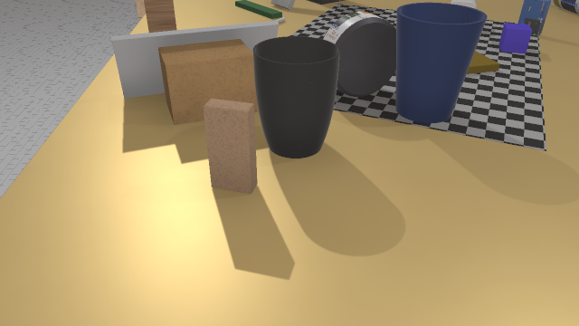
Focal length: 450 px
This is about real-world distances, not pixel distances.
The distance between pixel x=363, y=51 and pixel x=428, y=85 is 81 mm.
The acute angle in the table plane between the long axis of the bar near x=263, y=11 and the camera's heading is 38°.
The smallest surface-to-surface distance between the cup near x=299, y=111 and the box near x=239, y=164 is 36 mm.
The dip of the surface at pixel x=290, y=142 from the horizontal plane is 78°.
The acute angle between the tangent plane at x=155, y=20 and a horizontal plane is 90°.
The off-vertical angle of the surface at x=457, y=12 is 7°.
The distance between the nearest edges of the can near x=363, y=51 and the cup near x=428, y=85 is 15 mm.
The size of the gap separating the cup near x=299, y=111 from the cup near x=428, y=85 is 77 mm.
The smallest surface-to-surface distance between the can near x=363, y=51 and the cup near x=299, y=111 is 62 mm.
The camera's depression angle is 32°.
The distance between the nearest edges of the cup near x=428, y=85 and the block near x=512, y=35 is 212 mm.
